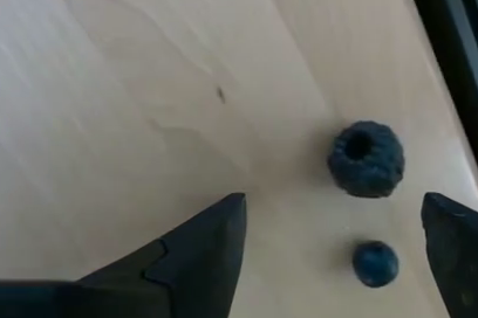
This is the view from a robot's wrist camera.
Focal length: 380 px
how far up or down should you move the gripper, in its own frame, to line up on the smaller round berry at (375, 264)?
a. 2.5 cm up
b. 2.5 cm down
b.
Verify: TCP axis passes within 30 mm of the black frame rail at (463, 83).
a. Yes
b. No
b.
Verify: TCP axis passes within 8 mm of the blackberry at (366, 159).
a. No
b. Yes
a.
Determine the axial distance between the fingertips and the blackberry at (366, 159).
0.7 cm
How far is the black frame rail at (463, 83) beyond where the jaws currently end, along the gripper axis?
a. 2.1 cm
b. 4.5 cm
b.
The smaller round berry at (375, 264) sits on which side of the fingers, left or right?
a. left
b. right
b.
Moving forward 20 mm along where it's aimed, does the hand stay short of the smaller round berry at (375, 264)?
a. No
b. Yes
a.
